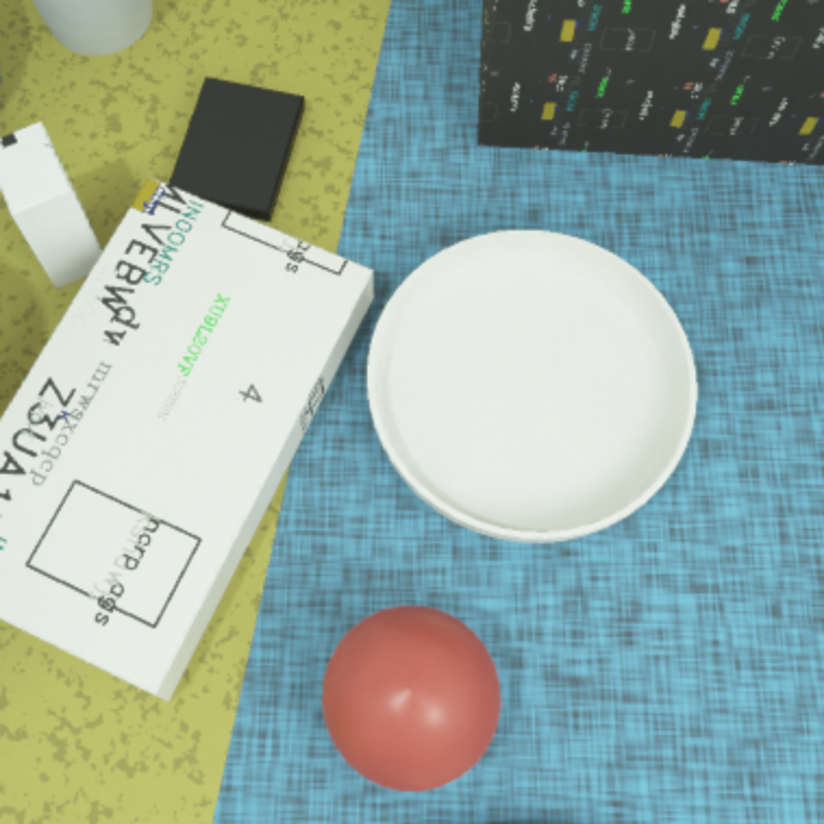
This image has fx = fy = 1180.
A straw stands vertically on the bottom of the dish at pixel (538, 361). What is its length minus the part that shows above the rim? 2 cm
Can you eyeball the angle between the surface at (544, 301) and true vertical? 90°
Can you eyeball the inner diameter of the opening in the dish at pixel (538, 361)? 12 cm
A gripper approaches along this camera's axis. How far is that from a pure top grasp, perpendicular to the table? 19°
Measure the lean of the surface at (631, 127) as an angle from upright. 0°
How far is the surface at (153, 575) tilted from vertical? 90°
